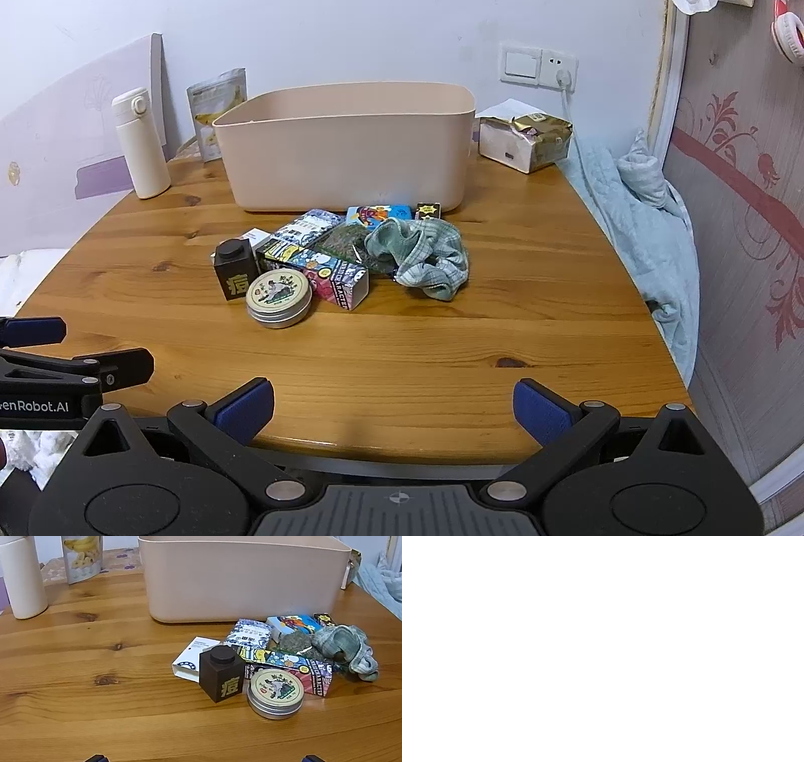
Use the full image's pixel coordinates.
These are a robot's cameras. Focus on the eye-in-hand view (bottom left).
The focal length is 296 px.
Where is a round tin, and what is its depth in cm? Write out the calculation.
Pixel: (276, 694)
Edge pixels: (246, 690), (303, 698)
Apparent size = sqrt((303 - 246)^2 + (698 - 690)^2) = 58 px
True size ≈ 5.3 cm
Depth = focal length * true size / apparent size = 296 * 5.3 / 58 = 27.0 cm
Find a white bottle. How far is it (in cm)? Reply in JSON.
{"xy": [21, 565], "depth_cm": 36.0}
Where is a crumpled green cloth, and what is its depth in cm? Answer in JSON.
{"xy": [345, 650], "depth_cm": 29.7}
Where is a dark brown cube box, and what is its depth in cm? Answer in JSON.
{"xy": [222, 679], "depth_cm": 26.9}
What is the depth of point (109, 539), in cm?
69.4
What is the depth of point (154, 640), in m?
0.36
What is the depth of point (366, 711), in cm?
27.7
